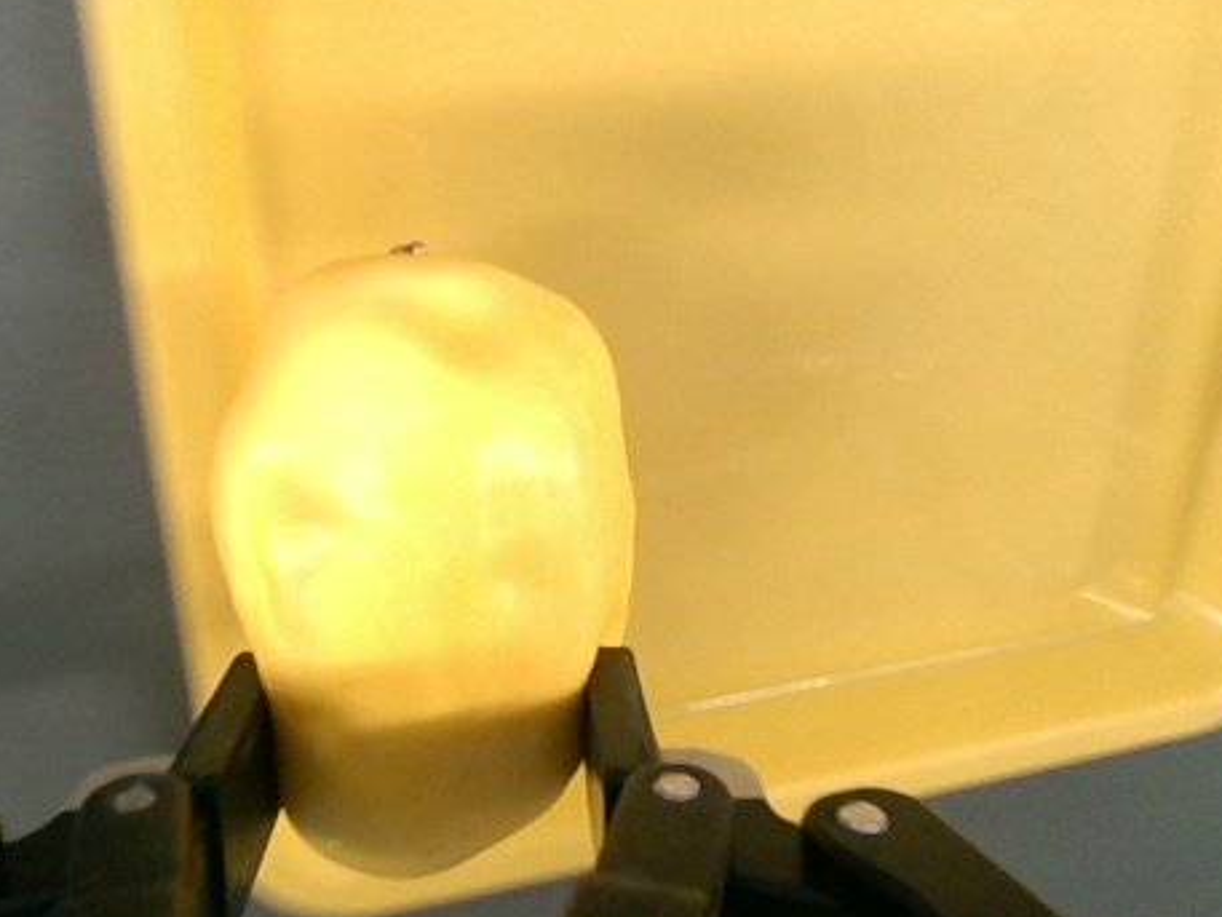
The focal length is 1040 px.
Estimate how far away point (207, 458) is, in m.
0.23
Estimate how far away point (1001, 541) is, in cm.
31.7
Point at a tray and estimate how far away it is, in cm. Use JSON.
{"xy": [148, 108], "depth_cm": 19.7}
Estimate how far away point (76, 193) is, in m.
0.23
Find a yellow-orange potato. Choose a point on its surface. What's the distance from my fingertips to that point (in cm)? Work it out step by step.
Where the fingertips would meet: at (435, 750), depth ≈ 16.4 cm
Yellow-orange potato: at (423, 522), depth ≈ 12.5 cm
Ahead = object depth − fingertip depth = 12.5 − 16.4 = -3.9 cm
Right of the fingertips ≈ 0.1 cm
Down from the fingertips ≈ -4.3 cm
Distance = √(ahead² + right² + down²) = √((-3.9)² + 0.1² + (-4.3)²) = 5.8 cm
